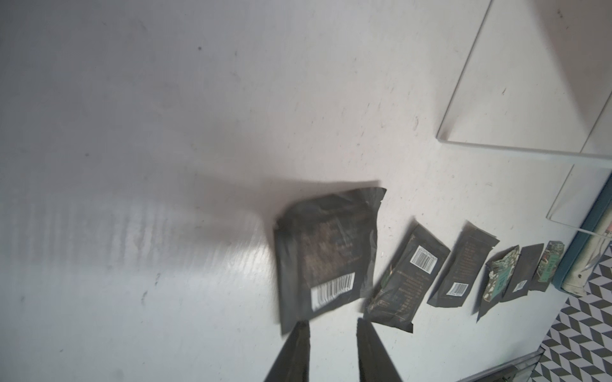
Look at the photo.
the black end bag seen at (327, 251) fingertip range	56 mm
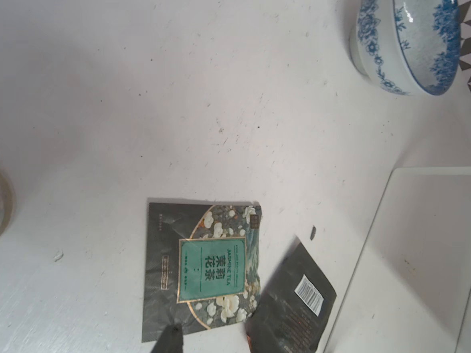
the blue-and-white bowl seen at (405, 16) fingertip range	315 mm
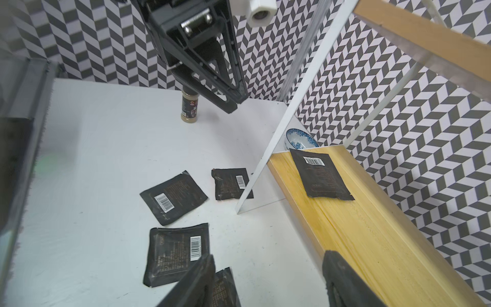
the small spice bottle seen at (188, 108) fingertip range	430 mm
